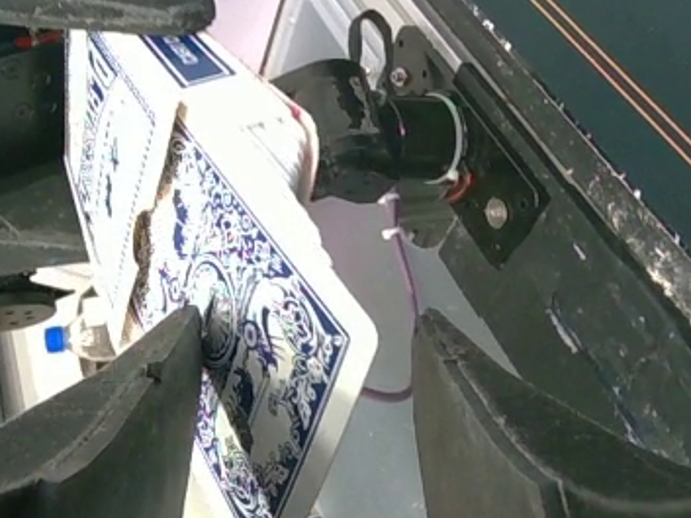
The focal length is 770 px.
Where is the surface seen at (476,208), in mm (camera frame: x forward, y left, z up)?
(548, -93, 37)

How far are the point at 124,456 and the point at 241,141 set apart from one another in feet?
0.215

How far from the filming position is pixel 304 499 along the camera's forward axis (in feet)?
0.394

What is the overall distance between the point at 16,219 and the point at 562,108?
34.7 cm

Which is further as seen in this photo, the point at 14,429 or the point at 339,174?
the point at 339,174

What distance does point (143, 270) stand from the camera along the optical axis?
0.170 metres

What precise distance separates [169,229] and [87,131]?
5.8 centimetres

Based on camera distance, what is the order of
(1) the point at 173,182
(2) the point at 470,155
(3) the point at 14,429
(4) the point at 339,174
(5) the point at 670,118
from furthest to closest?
(2) the point at 470,155 → (4) the point at 339,174 → (5) the point at 670,118 → (1) the point at 173,182 → (3) the point at 14,429

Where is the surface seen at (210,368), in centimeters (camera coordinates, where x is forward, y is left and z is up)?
(14.3, 2.5, -2.0)

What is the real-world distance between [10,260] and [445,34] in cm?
41.8

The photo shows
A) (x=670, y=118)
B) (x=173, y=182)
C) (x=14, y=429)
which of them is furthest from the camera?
(x=670, y=118)

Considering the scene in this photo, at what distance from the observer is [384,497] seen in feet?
2.326

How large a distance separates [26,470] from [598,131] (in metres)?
0.423

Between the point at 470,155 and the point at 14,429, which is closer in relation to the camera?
the point at 14,429

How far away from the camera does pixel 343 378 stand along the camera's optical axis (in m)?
0.109

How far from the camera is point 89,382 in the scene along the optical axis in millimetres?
103

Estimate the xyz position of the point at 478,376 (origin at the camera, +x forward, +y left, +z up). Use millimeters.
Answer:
(108, -18, -16)

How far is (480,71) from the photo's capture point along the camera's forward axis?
533 mm

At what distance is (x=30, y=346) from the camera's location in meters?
2.434

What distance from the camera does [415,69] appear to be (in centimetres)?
58.9

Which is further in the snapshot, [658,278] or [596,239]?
[596,239]

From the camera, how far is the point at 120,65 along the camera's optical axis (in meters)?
0.172

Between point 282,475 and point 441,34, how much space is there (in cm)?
49.2
